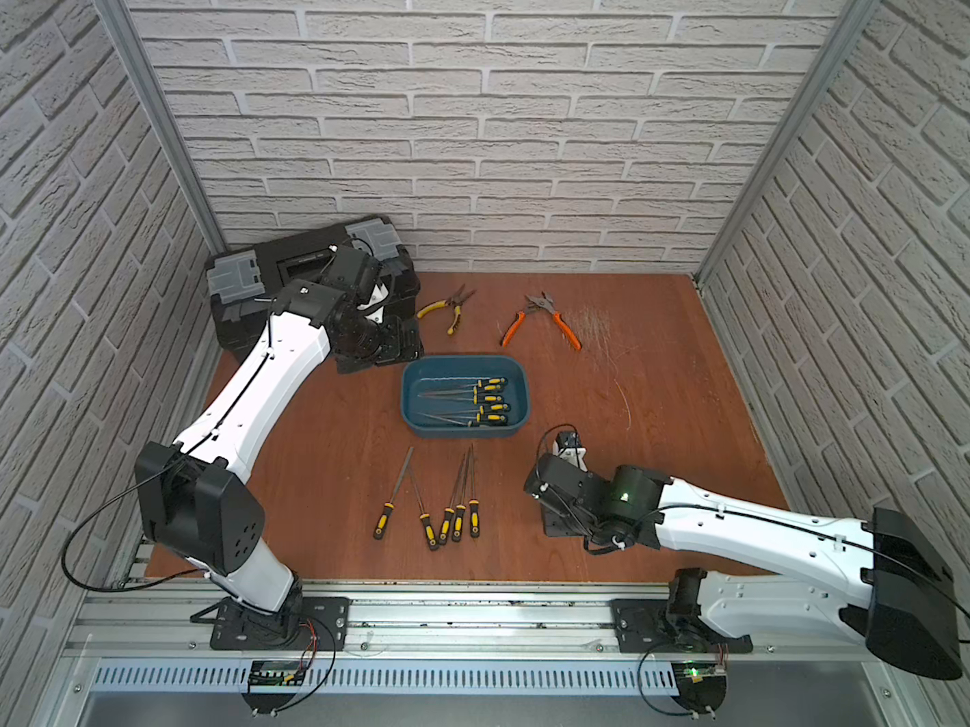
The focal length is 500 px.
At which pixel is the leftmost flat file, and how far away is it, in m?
(381, 526), 0.840 m
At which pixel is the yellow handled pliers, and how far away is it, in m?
(457, 299), 1.173 m
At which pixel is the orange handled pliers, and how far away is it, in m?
(534, 304), 1.163 m
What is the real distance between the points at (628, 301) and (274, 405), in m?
0.949
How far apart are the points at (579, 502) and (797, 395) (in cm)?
62.3
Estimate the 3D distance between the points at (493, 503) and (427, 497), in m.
0.117
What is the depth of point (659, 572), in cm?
81.2
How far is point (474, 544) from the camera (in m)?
0.834
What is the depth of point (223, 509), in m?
0.469
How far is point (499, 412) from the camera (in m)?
0.974
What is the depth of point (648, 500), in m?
0.548
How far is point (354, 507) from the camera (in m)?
0.872
